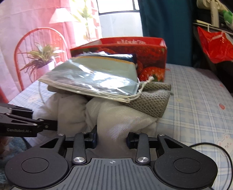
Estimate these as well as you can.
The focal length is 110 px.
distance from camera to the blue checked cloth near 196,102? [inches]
9.3 in
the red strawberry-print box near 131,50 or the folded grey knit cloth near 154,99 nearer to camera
The folded grey knit cloth
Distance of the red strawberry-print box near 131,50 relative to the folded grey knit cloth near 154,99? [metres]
0.181 m
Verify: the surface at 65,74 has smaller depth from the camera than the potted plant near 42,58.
Yes
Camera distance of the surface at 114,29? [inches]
67.4 in
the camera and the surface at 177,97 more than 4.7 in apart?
Yes
